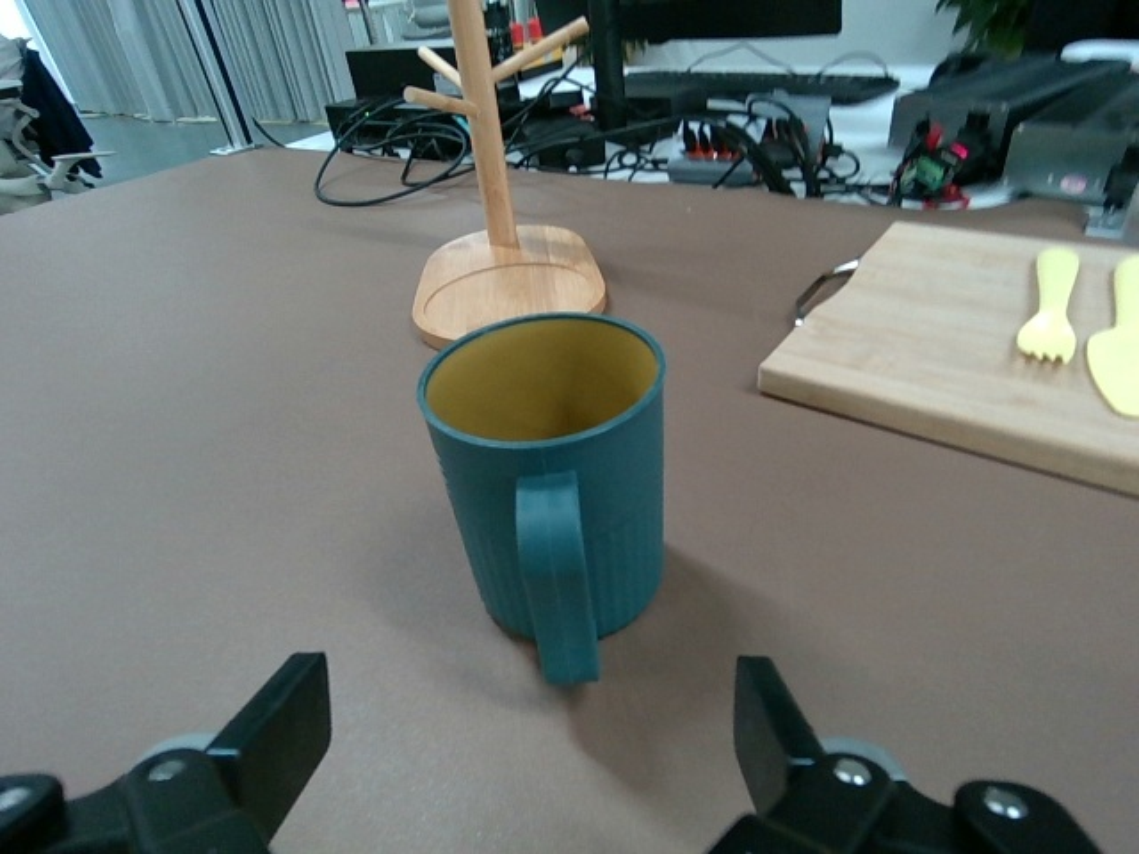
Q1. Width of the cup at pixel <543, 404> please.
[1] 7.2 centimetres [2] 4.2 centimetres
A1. 1

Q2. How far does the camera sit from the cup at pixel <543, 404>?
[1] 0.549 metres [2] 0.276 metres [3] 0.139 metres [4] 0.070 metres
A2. 2

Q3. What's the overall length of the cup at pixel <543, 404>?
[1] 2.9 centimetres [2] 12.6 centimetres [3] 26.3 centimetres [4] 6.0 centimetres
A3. 2

